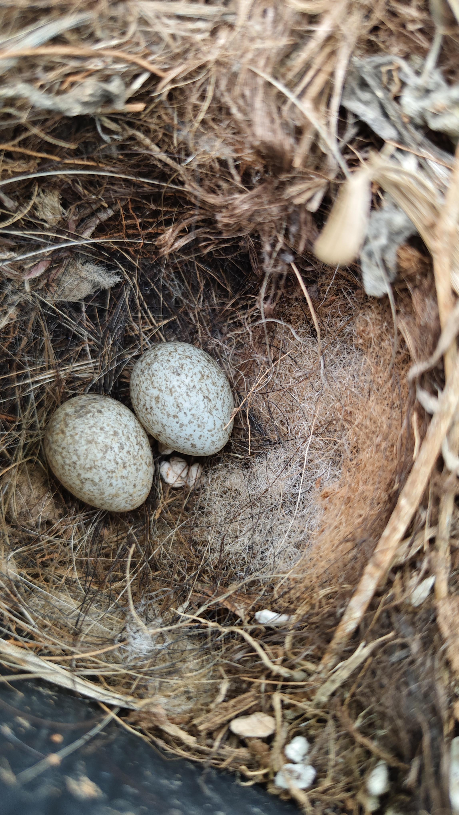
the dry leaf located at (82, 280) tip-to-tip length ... 1.3 cm
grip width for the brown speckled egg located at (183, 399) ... 1.7 cm
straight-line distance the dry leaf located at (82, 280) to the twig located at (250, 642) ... 7.0 cm
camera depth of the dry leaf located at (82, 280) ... 10.8 cm
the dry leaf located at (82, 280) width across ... 0.8 cm
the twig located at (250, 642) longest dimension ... 2.2 cm
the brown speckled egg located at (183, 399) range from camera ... 10.2 cm
